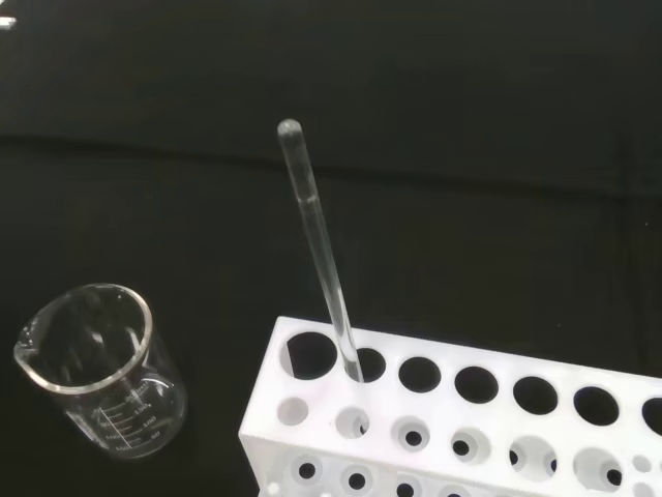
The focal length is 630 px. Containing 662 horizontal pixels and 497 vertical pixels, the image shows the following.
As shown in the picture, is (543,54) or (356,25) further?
(356,25)

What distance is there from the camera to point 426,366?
1.101 feet

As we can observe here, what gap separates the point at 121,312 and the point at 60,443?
10.4 cm

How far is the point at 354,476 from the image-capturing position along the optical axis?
1.239 feet

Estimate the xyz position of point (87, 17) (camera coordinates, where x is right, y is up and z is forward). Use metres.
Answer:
(-0.281, 0.264, 0.726)

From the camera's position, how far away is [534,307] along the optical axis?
0.45 m

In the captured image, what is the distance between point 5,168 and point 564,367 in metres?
0.49

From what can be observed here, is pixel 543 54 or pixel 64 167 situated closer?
pixel 64 167

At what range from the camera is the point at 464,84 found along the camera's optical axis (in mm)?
619

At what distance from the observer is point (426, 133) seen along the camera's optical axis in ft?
1.89

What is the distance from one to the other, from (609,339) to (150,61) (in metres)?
0.51

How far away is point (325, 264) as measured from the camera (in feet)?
0.86

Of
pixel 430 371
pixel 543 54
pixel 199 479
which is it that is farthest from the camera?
pixel 543 54

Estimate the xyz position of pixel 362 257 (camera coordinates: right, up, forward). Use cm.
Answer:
(2.2, -0.6, 48.7)

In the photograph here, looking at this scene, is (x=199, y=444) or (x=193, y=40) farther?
(x=193, y=40)

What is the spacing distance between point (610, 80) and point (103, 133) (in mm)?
484

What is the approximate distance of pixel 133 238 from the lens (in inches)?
20.02

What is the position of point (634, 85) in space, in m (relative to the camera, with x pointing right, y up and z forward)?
(0.285, 0.156, 0.606)

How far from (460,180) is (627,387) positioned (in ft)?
0.84

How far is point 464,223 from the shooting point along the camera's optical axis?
50.5 cm

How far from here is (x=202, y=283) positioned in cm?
47.8

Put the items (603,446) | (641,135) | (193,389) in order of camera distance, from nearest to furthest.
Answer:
(603,446) → (193,389) → (641,135)

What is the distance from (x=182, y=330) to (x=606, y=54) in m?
0.49
